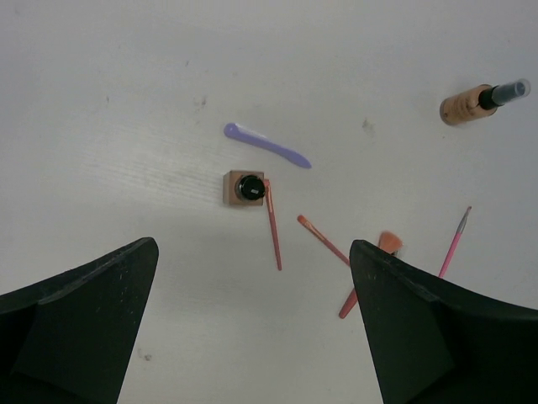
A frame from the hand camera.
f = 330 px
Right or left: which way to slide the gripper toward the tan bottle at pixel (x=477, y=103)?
right

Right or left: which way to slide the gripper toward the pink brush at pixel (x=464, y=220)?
right

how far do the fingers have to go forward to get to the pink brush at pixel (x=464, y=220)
approximately 0.176 m

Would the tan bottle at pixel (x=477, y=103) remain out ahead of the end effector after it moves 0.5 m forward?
no

